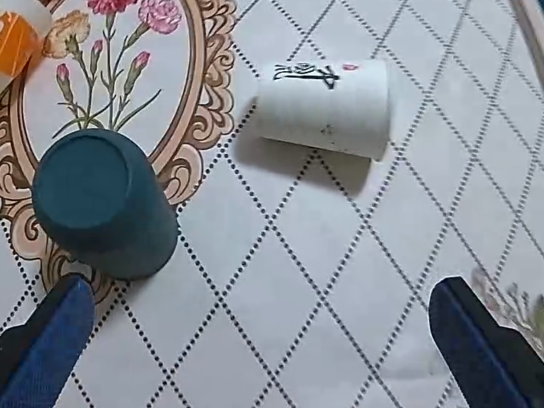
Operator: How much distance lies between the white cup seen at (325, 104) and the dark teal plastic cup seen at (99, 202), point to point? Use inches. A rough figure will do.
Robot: 6 inches
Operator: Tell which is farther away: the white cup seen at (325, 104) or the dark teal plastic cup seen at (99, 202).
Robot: the white cup
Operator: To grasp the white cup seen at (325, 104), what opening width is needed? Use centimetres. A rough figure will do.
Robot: 6 centimetres
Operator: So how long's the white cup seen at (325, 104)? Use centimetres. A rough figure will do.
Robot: 9 centimetres
